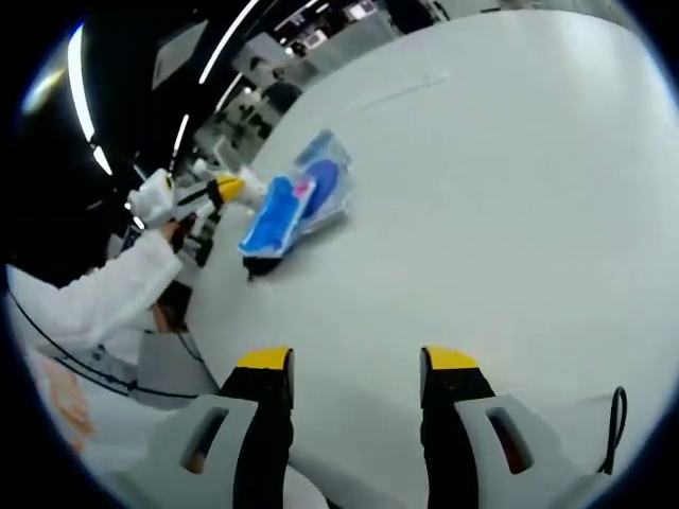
Give me the depth of the point at 364,318. In cm, please.
Answer: Approx. 18.1cm.
distance from camera to the blue bags at 292,207 (cm)?
Answer: Approx. 29.2cm.
Q: distance between the point at 246,68 and the blue bags at 292,207 (cm)?
Answer: Approx. 434.6cm.
distance from the point at 437,266 to the point at 295,210 (cm)?
Answer: Approx. 19.2cm.
Find the distance between the point at 186,127 and the point at 438,200. In cm, please.
Answer: Approx. 536.5cm.
